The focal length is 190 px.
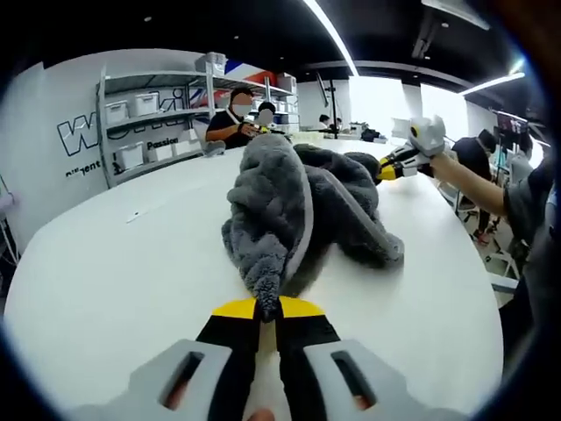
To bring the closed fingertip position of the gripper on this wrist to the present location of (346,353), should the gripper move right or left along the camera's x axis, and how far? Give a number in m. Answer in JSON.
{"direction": "right", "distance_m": 0.029}

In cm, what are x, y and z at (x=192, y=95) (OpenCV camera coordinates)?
(-157.0, -224.4, 275.6)

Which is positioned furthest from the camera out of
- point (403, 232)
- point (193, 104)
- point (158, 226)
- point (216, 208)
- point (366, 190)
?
point (193, 104)

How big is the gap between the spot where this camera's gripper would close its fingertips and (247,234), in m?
0.049

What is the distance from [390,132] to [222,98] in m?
4.795

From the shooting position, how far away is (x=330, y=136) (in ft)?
7.260

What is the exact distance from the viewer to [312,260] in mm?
191

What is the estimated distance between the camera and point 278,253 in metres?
0.134

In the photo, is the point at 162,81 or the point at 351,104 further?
the point at 351,104

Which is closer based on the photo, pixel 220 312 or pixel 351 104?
pixel 220 312

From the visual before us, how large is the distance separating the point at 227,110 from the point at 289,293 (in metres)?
1.710

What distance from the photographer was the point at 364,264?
0.176m

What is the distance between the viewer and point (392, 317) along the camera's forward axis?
0.112 meters

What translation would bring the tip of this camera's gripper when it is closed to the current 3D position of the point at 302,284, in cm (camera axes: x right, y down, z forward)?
(2.9, 1.6, 3.8)

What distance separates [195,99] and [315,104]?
3779 millimetres

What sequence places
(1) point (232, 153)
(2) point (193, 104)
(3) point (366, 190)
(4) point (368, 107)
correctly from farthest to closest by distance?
(4) point (368, 107)
(2) point (193, 104)
(1) point (232, 153)
(3) point (366, 190)

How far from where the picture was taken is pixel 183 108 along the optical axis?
2.698 m

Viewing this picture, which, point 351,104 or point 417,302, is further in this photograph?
point 351,104

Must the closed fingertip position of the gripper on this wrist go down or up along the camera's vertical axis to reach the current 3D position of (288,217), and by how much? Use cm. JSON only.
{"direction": "up", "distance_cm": 4.7}

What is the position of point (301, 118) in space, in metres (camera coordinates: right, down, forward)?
(0.884, -3.041, 5.409)

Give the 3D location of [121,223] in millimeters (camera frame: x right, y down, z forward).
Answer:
(-335, 23, 301)

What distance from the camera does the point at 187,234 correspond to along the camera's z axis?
253mm

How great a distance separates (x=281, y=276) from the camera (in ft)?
0.413

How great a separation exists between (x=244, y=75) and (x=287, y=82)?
1390 mm

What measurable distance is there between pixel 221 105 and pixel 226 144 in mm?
2195

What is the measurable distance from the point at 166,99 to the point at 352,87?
5.288m

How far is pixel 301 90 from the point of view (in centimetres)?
504.0
